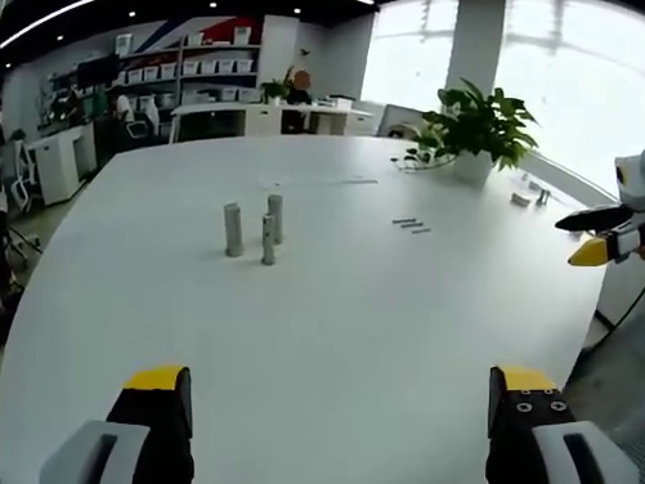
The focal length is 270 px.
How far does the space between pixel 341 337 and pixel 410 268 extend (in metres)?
0.157

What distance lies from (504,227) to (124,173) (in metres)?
0.988

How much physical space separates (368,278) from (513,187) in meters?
1.016

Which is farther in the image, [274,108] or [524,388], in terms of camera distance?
[274,108]

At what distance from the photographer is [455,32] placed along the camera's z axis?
2112mm

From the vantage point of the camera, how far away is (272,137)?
102.7 cm

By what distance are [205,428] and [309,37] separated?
6080 millimetres

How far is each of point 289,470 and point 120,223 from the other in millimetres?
446

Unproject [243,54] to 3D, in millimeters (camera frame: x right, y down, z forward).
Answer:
(-1494, -3478, 4034)

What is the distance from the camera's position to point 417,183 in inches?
27.55

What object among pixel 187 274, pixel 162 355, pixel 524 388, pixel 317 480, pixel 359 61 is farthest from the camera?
pixel 359 61

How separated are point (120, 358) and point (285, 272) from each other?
0.211 m

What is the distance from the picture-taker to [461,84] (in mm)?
2274

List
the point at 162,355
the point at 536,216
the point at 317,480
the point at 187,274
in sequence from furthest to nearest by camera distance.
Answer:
1. the point at 536,216
2. the point at 187,274
3. the point at 162,355
4. the point at 317,480

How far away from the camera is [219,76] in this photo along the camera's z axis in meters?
4.045

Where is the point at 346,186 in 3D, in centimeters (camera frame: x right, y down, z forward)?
(5.5, -12.6, 60.4)

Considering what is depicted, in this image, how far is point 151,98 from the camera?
3.660 m

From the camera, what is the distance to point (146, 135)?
3296 millimetres

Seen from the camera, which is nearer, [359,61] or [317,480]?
[317,480]

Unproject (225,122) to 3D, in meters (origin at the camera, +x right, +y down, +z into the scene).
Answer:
(-1.483, -1.818, 3.694)

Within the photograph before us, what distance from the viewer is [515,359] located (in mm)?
222

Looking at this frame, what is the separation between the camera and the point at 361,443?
157 mm

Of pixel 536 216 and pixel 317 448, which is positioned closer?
pixel 317 448
